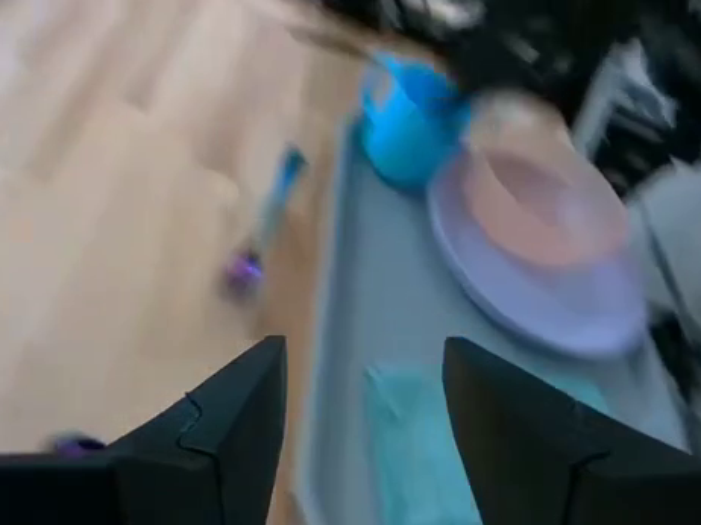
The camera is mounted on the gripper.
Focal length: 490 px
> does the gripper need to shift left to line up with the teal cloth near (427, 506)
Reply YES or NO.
NO.
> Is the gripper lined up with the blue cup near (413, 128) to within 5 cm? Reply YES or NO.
NO.
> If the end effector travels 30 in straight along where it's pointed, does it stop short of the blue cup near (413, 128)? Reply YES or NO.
NO.
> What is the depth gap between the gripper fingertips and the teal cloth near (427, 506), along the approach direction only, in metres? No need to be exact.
0.16 m.
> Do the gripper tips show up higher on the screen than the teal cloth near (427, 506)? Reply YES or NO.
YES.
